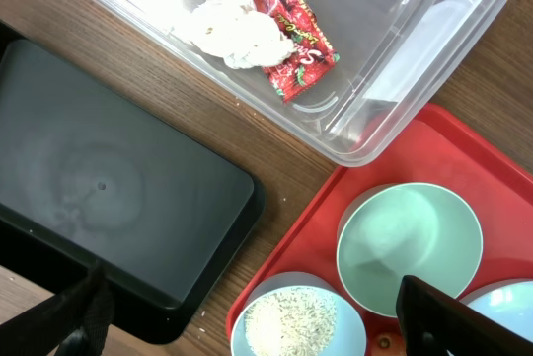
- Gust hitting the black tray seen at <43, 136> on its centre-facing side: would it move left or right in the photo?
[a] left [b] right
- [a] left
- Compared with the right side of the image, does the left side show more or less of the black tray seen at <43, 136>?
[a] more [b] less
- [a] more
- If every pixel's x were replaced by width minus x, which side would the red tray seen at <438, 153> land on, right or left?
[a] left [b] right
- [a] left
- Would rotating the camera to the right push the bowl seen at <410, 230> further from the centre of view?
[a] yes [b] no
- [b] no
